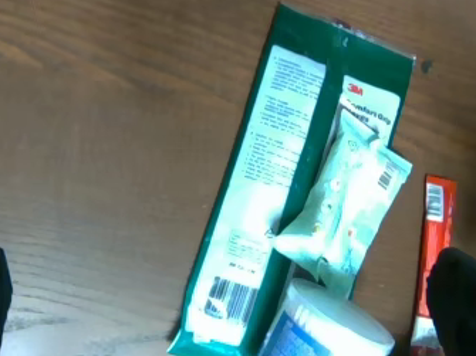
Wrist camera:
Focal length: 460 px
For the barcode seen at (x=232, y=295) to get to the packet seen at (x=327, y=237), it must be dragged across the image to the right.
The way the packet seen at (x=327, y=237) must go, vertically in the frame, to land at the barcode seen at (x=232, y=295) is down.
